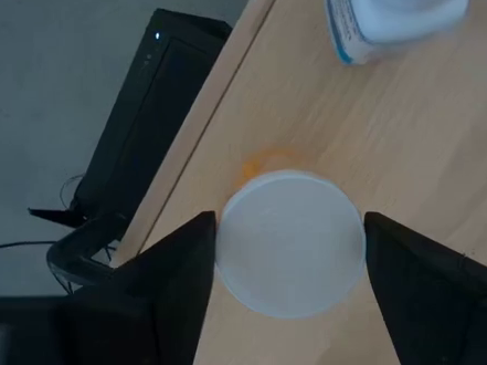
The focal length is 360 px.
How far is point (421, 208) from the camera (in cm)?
18.1
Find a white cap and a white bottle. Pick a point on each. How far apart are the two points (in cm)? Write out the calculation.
White cap: at (289, 243), depth ≈ 10.3 cm
White bottle: at (393, 4), depth ≈ 10.5 cm
Gap in the image plane ≈ 7.6 cm
Depth gap = 10.5 − 10.3 = 0.2 cm
Distance = √(gap in the image plane² + depth gap²) = √(7.6² + 0.2²) = 7.6 cm
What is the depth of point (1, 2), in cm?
114.6
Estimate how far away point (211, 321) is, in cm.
19.8
